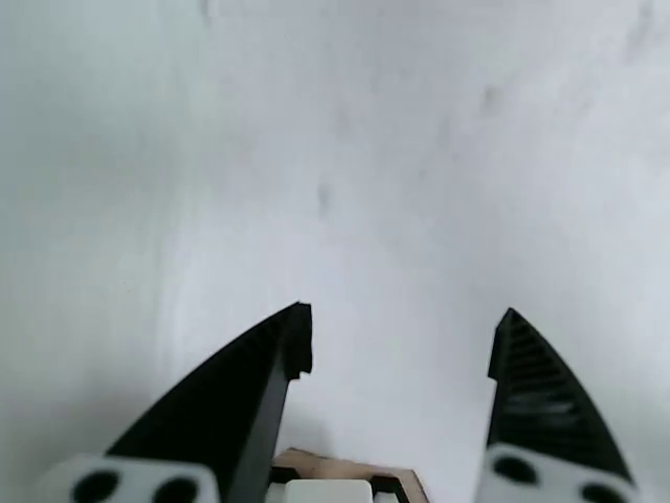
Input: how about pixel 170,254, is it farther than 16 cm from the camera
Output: Yep
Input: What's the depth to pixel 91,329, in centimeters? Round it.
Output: Maybe 24 cm.
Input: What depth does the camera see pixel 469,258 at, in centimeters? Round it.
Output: Maybe 24 cm.
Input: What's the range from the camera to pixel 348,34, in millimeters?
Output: Approximately 232 mm.
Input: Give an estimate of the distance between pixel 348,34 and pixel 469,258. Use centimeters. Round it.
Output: That's roughly 13 cm.
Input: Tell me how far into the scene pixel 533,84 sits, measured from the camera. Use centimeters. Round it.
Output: Looks like 24 cm.
